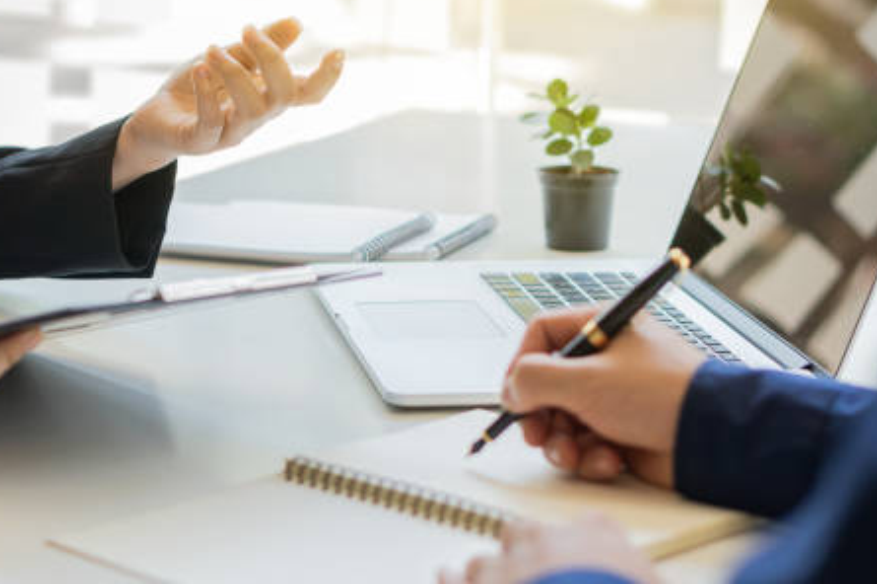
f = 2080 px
dist the spot at (456, 452) to the laptop at pixel (738, 271)	0.9 feet
est. distance the laptop keyboard at pixel (594, 292) to the notepad page at pixel (535, 482)	1.2 feet
the notepad page at pixel (535, 482) distance to camera	3.2 feet
camera-to-laptop keyboard distance	4.3 feet
distance camera to the black pen at pixel (602, 330)	3.3 feet
depth of the laptop	4.0 feet
